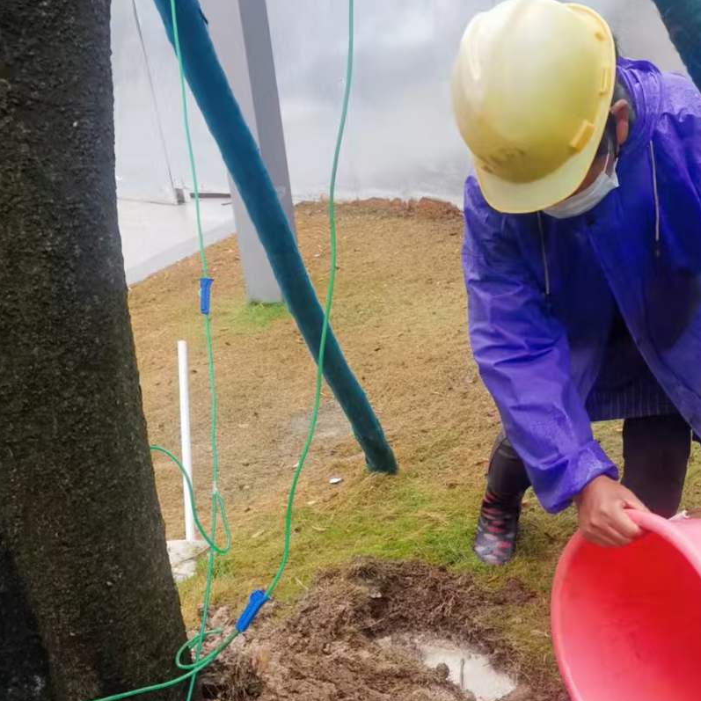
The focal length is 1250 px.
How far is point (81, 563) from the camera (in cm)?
122.6
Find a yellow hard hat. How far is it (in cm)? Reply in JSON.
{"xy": [533, 98], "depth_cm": 134.1}
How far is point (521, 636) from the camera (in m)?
1.860
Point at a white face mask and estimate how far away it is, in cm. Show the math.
Location: (587, 193)
Edges: (556, 219), (617, 162)
Span in the image = √((617 − 556)² + (219 − 162)²) = 83 px
Real span ≈ 10.1 cm
Distance from the camera = focal length × real span / span in the image = 1250 × 10.1 / 83 = 152.1 cm
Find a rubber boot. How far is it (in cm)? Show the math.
Location: (501, 507)
Edges: (492, 566), (505, 437)
Span in the image = √((505 − 492)² + (566 − 437)²) = 130 px
Real span ≈ 21.4 cm
Distance from the camera = focal length × real span / span in the image = 1250 × 21.4 / 130 = 205.8 cm
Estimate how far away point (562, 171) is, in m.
1.398
